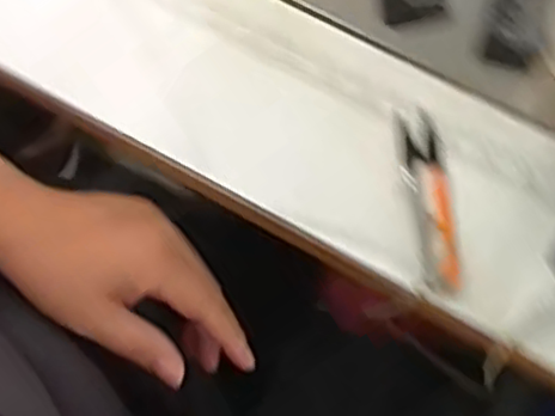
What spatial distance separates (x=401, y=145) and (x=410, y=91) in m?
0.034

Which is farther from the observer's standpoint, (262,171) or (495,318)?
(262,171)

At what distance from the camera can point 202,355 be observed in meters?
0.458

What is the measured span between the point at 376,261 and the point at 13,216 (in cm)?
19.5

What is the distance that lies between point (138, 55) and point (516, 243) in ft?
0.832

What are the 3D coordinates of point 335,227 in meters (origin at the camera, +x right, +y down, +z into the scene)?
(0.033, 0.011, 0.437)

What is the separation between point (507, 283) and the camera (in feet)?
1.357

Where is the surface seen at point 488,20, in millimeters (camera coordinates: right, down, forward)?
(126, -112, 461)

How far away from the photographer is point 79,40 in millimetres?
489

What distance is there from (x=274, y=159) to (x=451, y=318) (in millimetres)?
138

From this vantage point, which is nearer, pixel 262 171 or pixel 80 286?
pixel 80 286

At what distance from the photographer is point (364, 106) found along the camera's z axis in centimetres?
45.3

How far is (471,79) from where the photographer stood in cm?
45.8

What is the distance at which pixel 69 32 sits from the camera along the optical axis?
19.26 inches

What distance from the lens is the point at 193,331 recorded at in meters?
0.458

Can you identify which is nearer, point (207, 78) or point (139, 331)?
point (139, 331)

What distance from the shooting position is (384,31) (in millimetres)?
461

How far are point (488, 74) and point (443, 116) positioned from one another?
4.3 centimetres

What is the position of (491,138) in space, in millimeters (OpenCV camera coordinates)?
(122, -40, 439)

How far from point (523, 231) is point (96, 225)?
0.756 ft

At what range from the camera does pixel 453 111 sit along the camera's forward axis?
0.444 m
